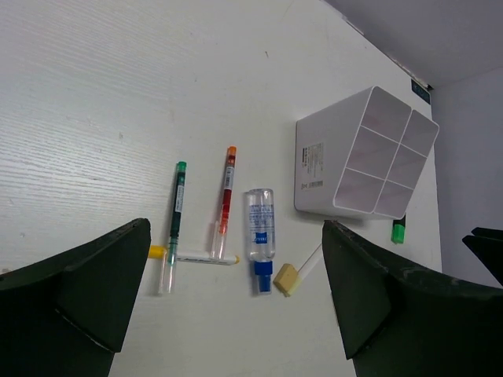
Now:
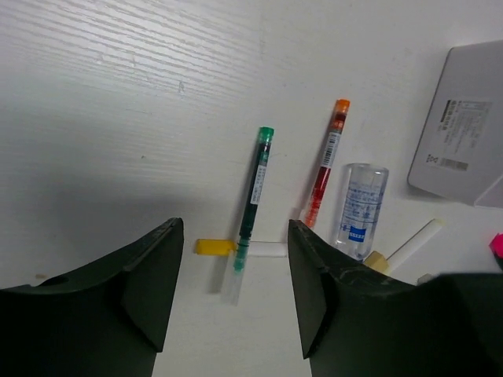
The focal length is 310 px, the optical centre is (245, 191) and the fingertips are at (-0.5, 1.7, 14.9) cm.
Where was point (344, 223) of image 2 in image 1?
[251, 234]
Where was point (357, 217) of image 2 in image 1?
[258, 225]
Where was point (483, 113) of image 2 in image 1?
[321, 149]
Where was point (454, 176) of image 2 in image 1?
[318, 190]
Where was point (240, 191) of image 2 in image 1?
[167, 206]
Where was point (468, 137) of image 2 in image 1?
[318, 165]
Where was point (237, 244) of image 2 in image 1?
[168, 244]
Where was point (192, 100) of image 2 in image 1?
[127, 143]
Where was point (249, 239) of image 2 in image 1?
[177, 238]
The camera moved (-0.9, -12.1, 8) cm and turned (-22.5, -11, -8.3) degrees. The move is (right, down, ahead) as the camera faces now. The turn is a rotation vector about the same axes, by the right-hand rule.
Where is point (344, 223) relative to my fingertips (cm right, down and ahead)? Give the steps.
Same point in image 1: (251, 234)
Lens distortion: small
Corrected for the turn = (251, 234) rotated by (22.5, 11, 8.3) degrees = (316, 115)
Disparity in y = 115 - 223 = -108 px
Pixels from centre = 115 - 191 = -76 px
Depth = (focal length * move down - pixels from centre * move ahead) / disparity = (310 * (-12.1) - (-76) * 8) / (-108) = (-3751 - (-608)) / (-108) = -3143 / (-108) = 29.1 cm
Right of the camera = (x - centre x) * depth / focal length = (344 - 245) * 29.1 / 310 = 9.3 cm
Down from the camera = (y - centre y) * depth / focal length = (223 - 191) * 29.1 / 310 = 3.0 cm
From the fingertips = (right, down, depth) - fingertips = (9.3, 3.0, 29.1) - (-0.5, 1.7, 14.9) = (9.8, 1.3, 14.2) cm
Between the fingers? no
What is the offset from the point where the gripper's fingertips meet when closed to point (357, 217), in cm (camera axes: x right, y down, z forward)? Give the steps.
Same point in image 1: (258, 225)
Lens distortion: small
Corrected for the turn = (258, 225) rotated by (22.5, 11, 8.3) degrees = (325, 106)
Disparity in y = 106 - 217 = -111 px
Pixels from centre = 106 - 191 = -85 px
Depth = (focal length * move down - pixels from centre * move ahead) / disparity = (310 * (-12.1) - (-85) * 8) / (-111) = (-3751 - (-680)) / (-111) = -3071 / (-111) = 27.7 cm
Right of the camera = (x - centre x) * depth / focal length = (357 - 245) * 27.7 / 310 = 10.0 cm
Down from the camera = (y - centre y) * depth / focal length = (217 - 191) * 27.7 / 310 = 2.3 cm
From the fingertips = (right, down, depth) - fingertips = (10.0, 2.3, 27.7) - (-0.5, 1.7, 14.9) = (10.5, 0.6, 12.8) cm
Between the fingers? no
